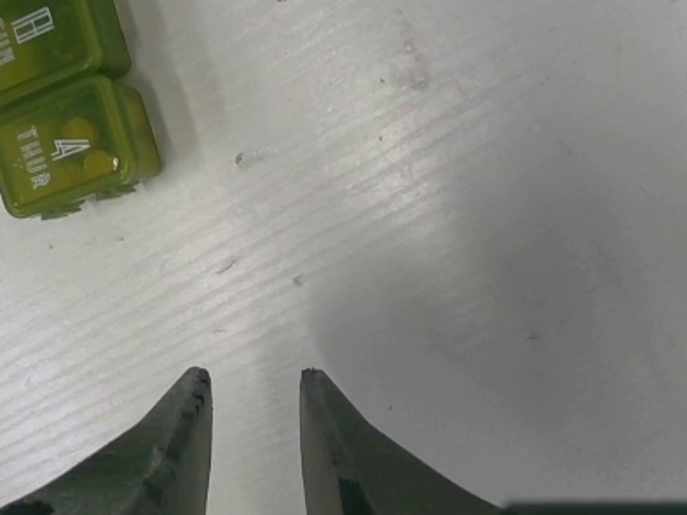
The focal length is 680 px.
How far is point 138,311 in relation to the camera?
196mm

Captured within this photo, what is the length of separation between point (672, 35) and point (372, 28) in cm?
6.8

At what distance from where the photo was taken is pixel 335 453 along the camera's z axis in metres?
0.095

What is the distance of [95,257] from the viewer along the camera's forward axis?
197 mm

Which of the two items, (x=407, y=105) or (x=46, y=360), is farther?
(x=46, y=360)

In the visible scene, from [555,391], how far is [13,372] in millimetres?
163

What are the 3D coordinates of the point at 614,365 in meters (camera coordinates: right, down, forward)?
(0.066, 0.027, 0.174)

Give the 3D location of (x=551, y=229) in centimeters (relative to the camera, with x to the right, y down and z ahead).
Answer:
(5.0, -0.7, 17.3)

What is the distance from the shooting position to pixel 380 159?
179 mm

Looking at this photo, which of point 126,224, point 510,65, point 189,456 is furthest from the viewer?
point 126,224

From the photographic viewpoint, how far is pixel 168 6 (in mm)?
185

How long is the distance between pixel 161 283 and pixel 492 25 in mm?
111

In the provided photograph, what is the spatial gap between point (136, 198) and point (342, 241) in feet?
0.201

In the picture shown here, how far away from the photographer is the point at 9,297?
0.670 feet

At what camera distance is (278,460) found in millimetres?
193

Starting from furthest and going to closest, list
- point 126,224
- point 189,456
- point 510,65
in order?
point 126,224
point 510,65
point 189,456

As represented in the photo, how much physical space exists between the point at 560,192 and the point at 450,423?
0.065 metres

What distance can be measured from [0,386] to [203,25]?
130 mm

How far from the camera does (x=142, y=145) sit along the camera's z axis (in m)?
0.176

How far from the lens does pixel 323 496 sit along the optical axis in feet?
0.315

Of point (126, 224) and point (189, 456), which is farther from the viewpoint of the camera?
point (126, 224)

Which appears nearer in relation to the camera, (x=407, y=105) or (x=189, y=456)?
(x=189, y=456)

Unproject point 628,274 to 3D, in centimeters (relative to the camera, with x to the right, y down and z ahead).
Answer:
(6.8, 0.5, 17.1)
